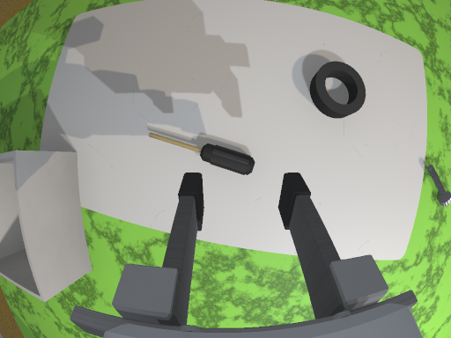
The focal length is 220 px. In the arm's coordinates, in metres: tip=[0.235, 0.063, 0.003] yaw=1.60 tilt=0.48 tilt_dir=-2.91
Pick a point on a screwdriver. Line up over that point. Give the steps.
Screwdriver: pixel (217, 156)
Going straight down, the gripper lands at: (244, 179)
Gap right in the image: about -0.022 m
Gap up in the image: about 0.020 m
Image right, in the arm's axes = (cos(yaw), sin(yaw)) = (cos(1.60), sin(1.60)) = (-0.029, 1.000)
Image up, in the arm's axes = (-sin(yaw), cos(yaw)) = (-1.000, -0.029)
Move = gap right * image right + gap up * image up = -0.022 * (-0.029, 1.000) + 0.020 * (-1.000, -0.029) = (-0.019, -0.023) m
New position = tip + move = (0.235, 0.063) + (-0.019, -0.023) = (0.216, 0.040) m
Distance to move = sqrt((-0.019)^2 + (-0.023)^2) = 0.030 m
Lined up already (within 0.02 m)? 0.030 >= 0.02, so no
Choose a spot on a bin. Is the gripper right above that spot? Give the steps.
Bin: pixel (41, 222)
Going straight down, the gripper lands at: (244, 179)
Gap right in the image: about -0.183 m
Gap up in the image: about -0.040 m
Image right, in the arm's axes = (cos(yaw), sin(yaw)) = (cos(1.60), sin(1.60)) = (-0.029, 1.000)
Image up, in the arm's axes = (-sin(yaw), cos(yaw)) = (-1.000, -0.029)
Move = gap right * image right + gap up * image up = -0.183 * (-0.029, 1.000) + (-0.040) * (-1.000, -0.029) = (0.045, -0.182) m
New position = tip + move = (0.235, 0.063) + (0.045, -0.182) = (0.280, -0.119) m
Distance to move = sqrt(0.045^2 + (-0.182)^2) = 0.187 m
Lined up (within 0.02 m)? 0.187 >= 0.02, so no
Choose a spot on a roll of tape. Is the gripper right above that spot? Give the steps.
Roll of tape: pixel (348, 81)
Going straight down, the gripper lands at: (244, 179)
Gap right in the image: about 0.098 m
Gap up in the image: about 0.091 m
Image right, in the arm's axes = (cos(yaw), sin(yaw)) = (cos(1.60), sin(1.60)) = (-0.029, 1.000)
Image up, in the arm's axes = (-sin(yaw), cos(yaw)) = (-1.000, -0.029)
Move = gap right * image right + gap up * image up = 0.098 * (-0.029, 1.000) + 0.091 * (-1.000, -0.029) = (-0.094, 0.095) m
New position = tip + move = (0.235, 0.063) + (-0.094, 0.095) = (0.141, 0.158) m
Distance to move = sqrt((-0.094)^2 + 0.095^2) = 0.134 m
Lined up (within 0.02 m)? 0.134 >= 0.02, so no
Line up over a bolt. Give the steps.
Bolt: pixel (444, 195)
Going straight down, the gripper lands at: (244, 179)
Gap right in the image: about 0.236 m
Gap up in the image: about -0.020 m
Image right, in the arm's axes = (cos(yaw), sin(yaw)) = (cos(1.60), sin(1.60)) = (-0.029, 1.000)
Image up, in the arm's axes = (-sin(yaw), cos(yaw)) = (-1.000, -0.029)
Move = gap right * image right + gap up * image up = 0.236 * (-0.029, 1.000) + (-0.020) * (-1.000, -0.029) = (0.013, 0.237) m
New position = tip + move = (0.235, 0.063) + (0.013, 0.237) = (0.248, 0.300) m
Distance to move = sqrt(0.013^2 + 0.237^2) = 0.237 m
Lined up already (within 0.02 m)? 0.237 >= 0.02, so no
